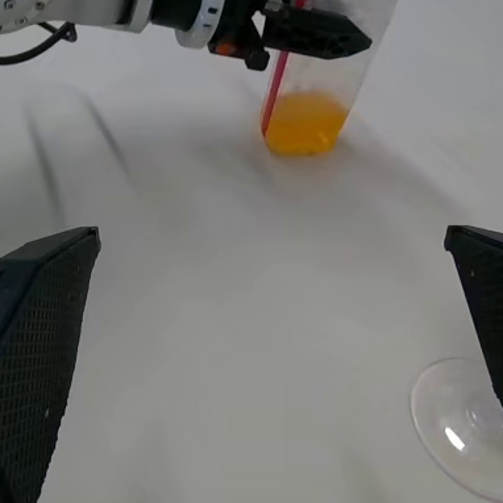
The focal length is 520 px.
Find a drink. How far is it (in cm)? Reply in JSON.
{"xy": [308, 117], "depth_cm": 35.1}
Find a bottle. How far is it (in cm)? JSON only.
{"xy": [314, 91], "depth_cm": 33.6}
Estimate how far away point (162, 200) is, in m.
0.319
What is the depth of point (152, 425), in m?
0.215
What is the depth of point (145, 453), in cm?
20.6
